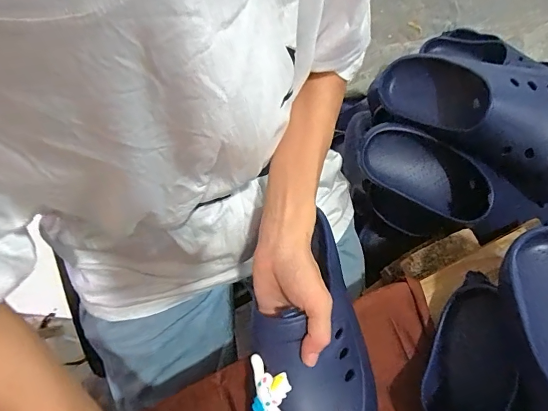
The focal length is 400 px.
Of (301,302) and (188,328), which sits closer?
(301,302)

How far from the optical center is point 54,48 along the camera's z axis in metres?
0.207

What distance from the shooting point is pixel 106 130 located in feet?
0.842

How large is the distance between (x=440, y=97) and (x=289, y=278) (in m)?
0.362

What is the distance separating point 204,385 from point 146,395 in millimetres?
156

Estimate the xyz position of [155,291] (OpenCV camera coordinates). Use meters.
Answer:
(-0.153, 0.115, 0.554)

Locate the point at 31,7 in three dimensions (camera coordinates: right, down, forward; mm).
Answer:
(-100, -83, 189)

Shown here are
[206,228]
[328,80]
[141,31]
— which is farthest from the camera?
[206,228]

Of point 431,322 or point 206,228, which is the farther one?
point 206,228

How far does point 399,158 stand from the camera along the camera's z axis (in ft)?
1.762

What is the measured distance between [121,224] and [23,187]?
0.295 feet

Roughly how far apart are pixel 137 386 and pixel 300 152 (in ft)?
1.270

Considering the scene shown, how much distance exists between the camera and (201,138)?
30.5 centimetres

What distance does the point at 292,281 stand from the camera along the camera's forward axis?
33.1 centimetres

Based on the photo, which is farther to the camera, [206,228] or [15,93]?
[206,228]

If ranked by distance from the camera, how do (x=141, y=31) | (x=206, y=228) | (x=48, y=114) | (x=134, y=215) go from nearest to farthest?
(x=141, y=31)
(x=48, y=114)
(x=134, y=215)
(x=206, y=228)

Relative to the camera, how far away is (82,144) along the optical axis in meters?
0.265

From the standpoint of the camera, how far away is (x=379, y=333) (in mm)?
428

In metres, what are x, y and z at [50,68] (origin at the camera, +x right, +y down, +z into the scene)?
(-0.106, -0.066, 0.215)

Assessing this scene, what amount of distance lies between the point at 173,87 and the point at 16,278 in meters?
0.225

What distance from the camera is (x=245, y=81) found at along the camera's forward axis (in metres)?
0.274

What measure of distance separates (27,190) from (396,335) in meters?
0.357

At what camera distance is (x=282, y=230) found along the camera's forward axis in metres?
0.355
